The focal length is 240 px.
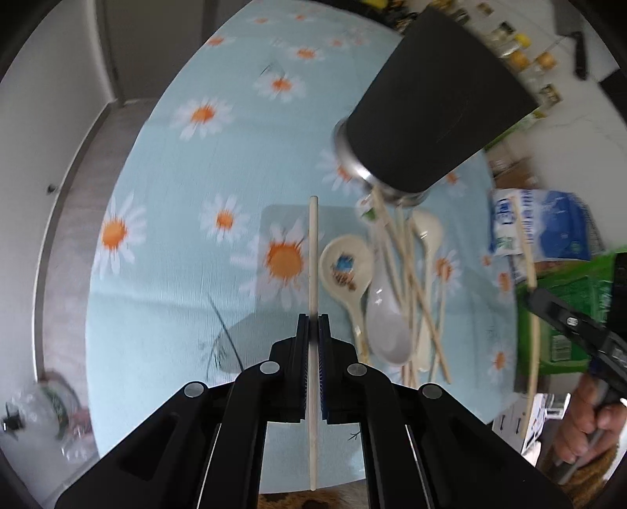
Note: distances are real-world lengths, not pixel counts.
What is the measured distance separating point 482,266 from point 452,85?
214 mm

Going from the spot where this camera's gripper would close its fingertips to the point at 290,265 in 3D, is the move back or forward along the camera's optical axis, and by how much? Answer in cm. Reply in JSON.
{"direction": "forward", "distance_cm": 3.7}

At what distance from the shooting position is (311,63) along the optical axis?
0.236m

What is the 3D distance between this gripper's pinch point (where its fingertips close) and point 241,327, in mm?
51

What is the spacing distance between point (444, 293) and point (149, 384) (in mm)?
254

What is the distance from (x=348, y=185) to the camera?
0.197 meters

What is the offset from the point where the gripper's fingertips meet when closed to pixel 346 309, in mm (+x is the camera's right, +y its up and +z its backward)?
(22, 2, -33)

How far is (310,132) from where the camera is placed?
0.662 feet

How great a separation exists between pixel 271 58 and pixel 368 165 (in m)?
0.214

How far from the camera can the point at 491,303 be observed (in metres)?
0.224

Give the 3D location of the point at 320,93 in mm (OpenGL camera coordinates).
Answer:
(6, 188, -222)

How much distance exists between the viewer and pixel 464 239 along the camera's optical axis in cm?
22.9

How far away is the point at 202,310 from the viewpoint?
0.143 metres

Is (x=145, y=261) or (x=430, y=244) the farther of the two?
(x=430, y=244)

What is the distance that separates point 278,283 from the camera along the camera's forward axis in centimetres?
16.2

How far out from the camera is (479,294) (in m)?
0.220

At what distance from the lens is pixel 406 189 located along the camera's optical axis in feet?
0.623

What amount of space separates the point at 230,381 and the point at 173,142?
0.631 feet

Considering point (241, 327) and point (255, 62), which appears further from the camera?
point (255, 62)

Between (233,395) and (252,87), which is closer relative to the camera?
(233,395)

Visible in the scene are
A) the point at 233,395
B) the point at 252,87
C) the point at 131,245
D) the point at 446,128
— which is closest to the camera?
the point at 233,395

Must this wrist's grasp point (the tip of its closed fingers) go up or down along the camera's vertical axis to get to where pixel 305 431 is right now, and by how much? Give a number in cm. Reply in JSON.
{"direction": "down", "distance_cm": 8.5}

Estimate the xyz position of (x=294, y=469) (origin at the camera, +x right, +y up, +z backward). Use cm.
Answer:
(-1.6, -15.3, -12.9)

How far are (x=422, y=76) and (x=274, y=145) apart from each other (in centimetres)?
13.4

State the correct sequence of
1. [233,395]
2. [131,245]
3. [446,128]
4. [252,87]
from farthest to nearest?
[252,87]
[131,245]
[446,128]
[233,395]

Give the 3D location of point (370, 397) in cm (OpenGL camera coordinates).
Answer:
(1.7, -4.2, -6.6)

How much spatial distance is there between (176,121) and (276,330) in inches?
7.91
